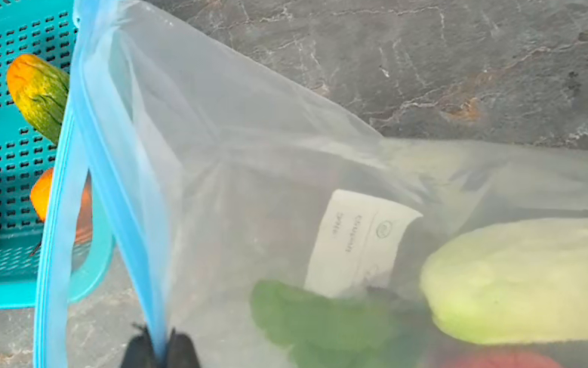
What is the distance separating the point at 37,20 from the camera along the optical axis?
0.40 meters

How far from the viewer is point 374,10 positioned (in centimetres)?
34.5

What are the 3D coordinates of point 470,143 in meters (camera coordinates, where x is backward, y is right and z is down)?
(-0.332, 0.096, -0.026)

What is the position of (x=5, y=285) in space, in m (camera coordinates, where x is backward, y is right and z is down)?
(-0.270, -0.161, 0.055)

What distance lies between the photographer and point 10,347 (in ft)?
1.28

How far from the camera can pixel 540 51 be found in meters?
0.33

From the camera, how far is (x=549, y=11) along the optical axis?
32.7 centimetres

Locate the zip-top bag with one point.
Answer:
[247,147]

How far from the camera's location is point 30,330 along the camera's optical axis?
0.39m

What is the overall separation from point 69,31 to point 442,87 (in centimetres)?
28.8

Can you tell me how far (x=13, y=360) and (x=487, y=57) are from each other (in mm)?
390

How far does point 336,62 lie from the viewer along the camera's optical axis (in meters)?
0.35

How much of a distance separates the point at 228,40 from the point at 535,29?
0.608 feet

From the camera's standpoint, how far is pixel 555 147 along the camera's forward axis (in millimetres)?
324
